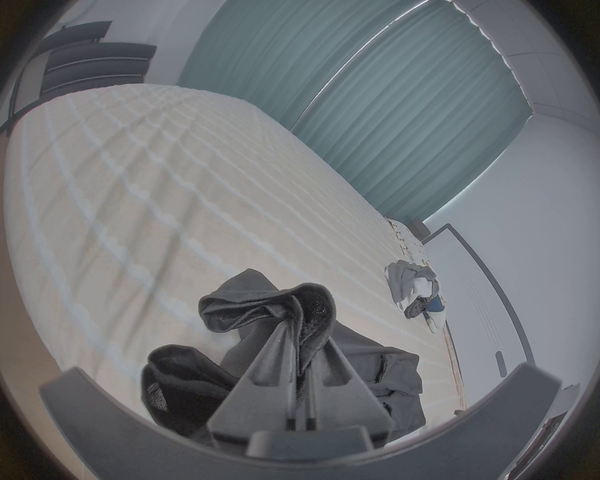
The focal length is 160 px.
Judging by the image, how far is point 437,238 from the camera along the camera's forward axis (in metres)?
1.226

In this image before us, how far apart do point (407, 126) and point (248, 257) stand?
171.9 centimetres

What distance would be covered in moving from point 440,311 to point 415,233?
117.0cm

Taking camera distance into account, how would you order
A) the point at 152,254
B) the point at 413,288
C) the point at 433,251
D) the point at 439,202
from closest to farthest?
the point at 152,254
the point at 413,288
the point at 433,251
the point at 439,202

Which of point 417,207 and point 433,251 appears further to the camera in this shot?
point 417,207

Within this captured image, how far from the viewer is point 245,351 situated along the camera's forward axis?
13.6 cm

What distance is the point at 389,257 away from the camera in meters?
0.709

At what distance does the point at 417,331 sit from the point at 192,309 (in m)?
0.690

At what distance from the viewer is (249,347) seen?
0.450 feet

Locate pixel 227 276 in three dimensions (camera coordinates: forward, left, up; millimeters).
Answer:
(197, 92, -46)

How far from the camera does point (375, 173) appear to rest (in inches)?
56.58

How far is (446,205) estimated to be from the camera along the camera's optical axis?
136.4 centimetres

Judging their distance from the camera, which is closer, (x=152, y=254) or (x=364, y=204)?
(x=152, y=254)

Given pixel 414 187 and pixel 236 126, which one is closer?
pixel 236 126

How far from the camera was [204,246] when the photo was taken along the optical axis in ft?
0.652

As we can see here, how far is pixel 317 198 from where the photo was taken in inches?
21.85

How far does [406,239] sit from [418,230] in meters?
0.566

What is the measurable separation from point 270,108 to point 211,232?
5.407 ft

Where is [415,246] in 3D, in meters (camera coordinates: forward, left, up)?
(1.010, -0.831, -0.046)

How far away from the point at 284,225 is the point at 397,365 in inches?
15.78

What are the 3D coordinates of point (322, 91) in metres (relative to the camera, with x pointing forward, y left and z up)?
(1.113, -0.206, 1.316)

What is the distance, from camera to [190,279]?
163 mm

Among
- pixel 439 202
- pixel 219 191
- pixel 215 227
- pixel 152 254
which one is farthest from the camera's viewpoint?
pixel 439 202
